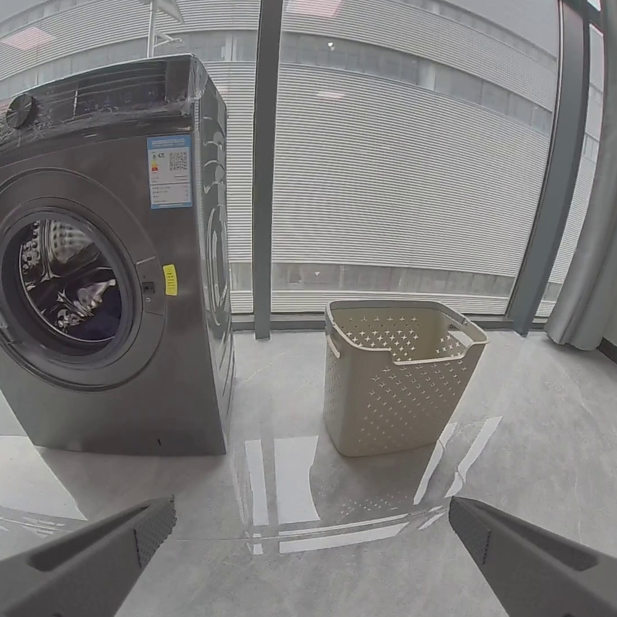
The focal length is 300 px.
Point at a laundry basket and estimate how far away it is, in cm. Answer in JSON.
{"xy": [401, 371], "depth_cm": 61.7}
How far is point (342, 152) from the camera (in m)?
1.015
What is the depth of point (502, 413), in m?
0.944
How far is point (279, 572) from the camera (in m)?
0.510
